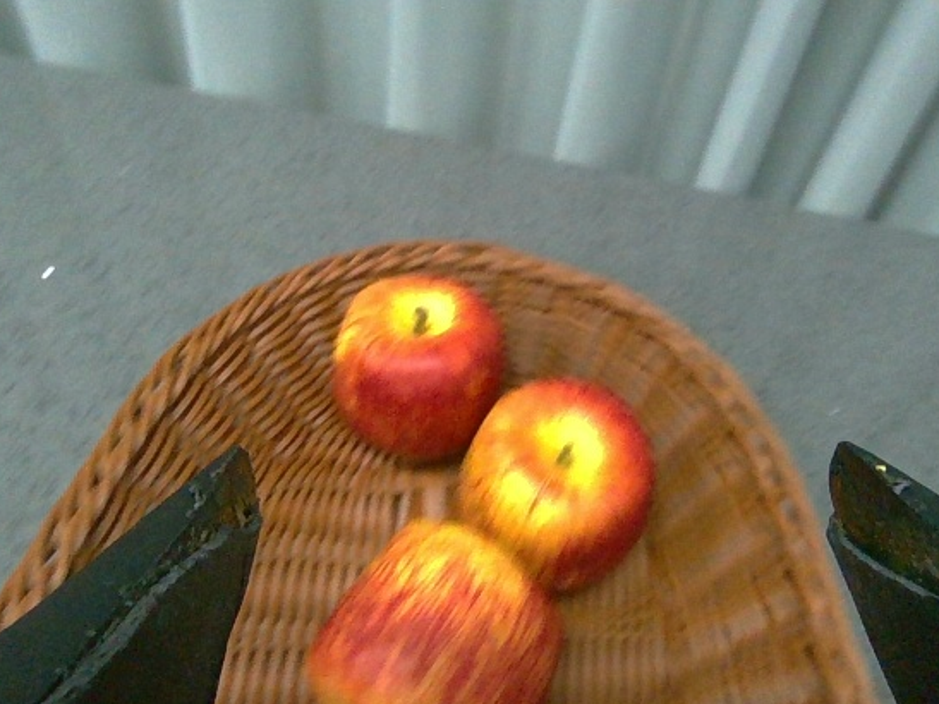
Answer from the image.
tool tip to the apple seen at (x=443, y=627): 0.101 meters
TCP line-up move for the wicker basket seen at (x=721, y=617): right 0.077 meters, down 0.136 meters
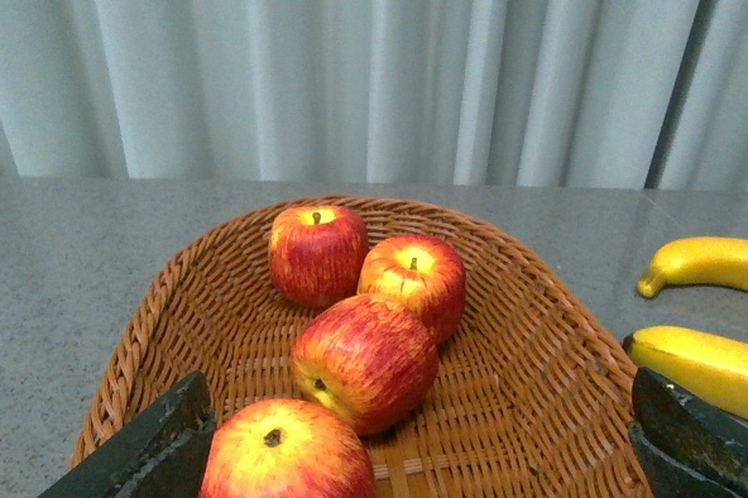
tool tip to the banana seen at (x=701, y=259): 0.412 meters
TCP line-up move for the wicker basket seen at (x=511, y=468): right 0.063 meters, down 0.141 meters
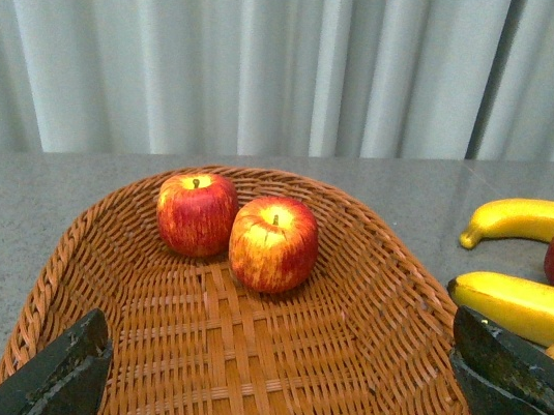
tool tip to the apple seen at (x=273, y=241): 0.187 meters
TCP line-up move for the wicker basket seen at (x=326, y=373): right 0.048 meters, down 0.140 meters
